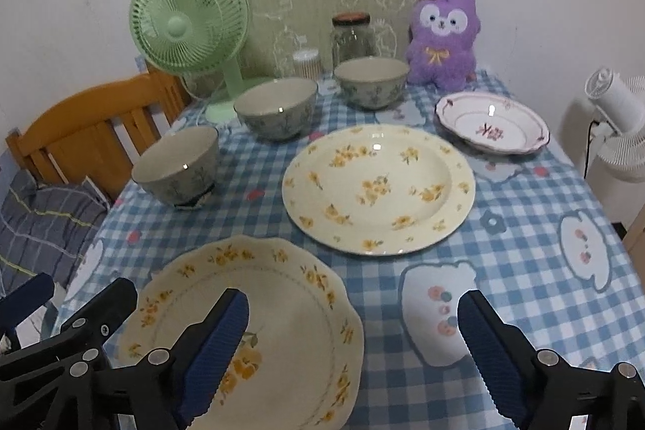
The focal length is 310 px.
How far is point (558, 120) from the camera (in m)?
0.701
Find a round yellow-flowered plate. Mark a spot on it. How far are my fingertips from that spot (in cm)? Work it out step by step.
Where the fingertips would meet: pixel (355, 296), depth ≈ 12.9 cm
Round yellow-flowered plate: pixel (367, 189), depth ≈ 35.1 cm
Ahead = object depth − fingertip depth = 35.1 − 12.9 = 22.2 cm
Right of the fingertips ≈ 1.6 cm
Down from the fingertips ≈ -6.1 cm
Distance = √(ahead² + right² + down²) = √(22.2² + 1.6² + (-6.1)²) = 23.1 cm
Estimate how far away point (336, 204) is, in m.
0.333
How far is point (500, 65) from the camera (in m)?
0.609
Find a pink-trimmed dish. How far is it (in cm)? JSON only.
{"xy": [495, 123], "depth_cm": 43.9}
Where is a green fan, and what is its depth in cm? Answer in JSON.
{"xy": [189, 8], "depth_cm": 32.6}
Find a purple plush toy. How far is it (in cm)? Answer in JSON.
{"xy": [445, 24], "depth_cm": 47.2}
